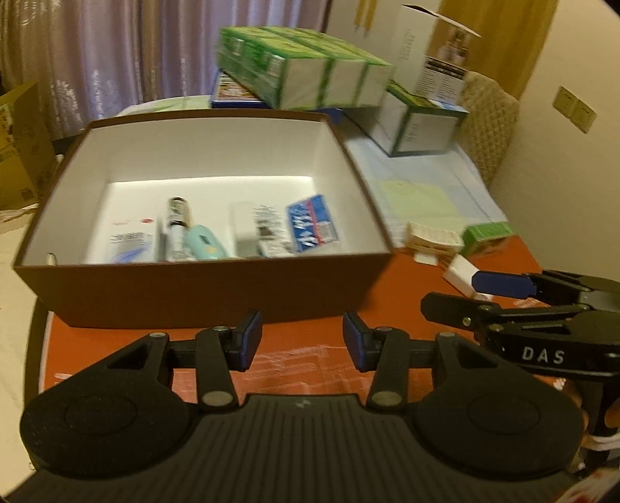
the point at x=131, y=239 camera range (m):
0.284
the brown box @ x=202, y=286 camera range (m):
0.218
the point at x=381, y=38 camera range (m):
0.765
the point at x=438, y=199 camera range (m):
0.494
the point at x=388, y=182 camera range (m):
0.497
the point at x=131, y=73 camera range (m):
1.072
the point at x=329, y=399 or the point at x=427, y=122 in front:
point at x=329, y=399
